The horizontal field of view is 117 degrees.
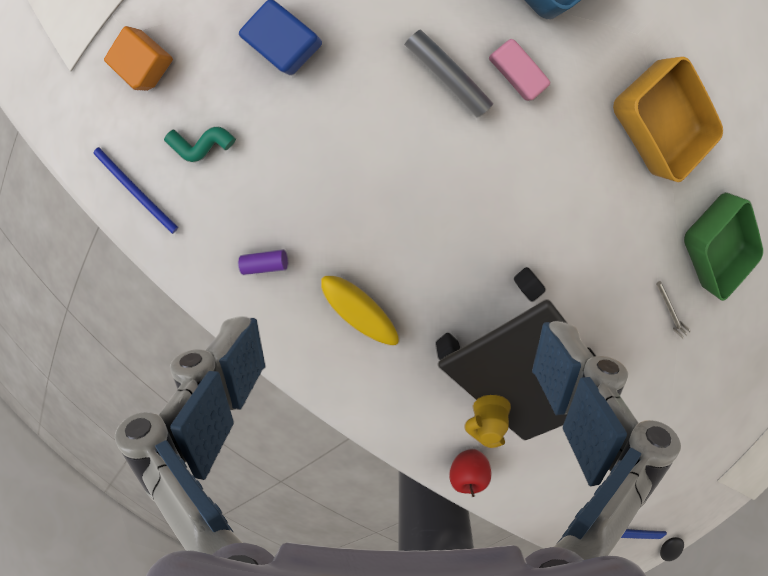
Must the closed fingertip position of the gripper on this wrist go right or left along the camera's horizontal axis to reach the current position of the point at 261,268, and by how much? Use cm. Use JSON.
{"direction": "left", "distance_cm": 9.9}

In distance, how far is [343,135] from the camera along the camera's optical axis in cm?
24.7

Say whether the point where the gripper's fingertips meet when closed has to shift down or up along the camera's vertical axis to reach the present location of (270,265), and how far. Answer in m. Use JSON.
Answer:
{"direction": "up", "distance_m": 0.038}

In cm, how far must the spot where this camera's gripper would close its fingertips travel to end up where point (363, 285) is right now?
15.9

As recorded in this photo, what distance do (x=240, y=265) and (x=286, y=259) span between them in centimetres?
3.6

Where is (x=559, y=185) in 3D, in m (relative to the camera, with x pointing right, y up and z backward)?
(0.132, 0.077, -0.255)

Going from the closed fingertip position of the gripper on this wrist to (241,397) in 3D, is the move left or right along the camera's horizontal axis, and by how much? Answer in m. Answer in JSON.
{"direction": "left", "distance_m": 0.055}

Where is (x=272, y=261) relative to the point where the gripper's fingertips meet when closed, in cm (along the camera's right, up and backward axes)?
(-8.9, 4.1, -13.3)

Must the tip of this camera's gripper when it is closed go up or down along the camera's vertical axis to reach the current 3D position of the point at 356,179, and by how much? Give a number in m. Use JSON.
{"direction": "up", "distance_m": 0.099}

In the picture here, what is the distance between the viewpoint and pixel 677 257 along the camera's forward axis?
0.895 ft

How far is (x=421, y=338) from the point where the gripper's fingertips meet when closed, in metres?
0.177

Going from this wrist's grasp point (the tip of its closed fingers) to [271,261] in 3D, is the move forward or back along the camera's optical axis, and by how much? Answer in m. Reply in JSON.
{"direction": "forward", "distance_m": 0.133}

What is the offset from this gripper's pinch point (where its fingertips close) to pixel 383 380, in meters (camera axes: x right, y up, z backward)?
(-0.006, -0.062, -0.194)

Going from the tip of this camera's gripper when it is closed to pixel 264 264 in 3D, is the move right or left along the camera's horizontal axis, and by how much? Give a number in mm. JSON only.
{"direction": "left", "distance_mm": 96}

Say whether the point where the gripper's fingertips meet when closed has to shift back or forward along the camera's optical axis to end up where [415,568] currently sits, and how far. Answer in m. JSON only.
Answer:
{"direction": "back", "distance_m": 0.094}

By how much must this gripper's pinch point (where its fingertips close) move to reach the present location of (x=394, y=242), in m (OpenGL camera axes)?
(0.002, 0.056, -0.140)

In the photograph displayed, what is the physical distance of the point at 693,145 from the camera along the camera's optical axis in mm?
218

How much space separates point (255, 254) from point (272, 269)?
1.8 cm

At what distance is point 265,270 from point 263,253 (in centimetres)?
1.3

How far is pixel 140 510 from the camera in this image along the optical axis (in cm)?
179.4
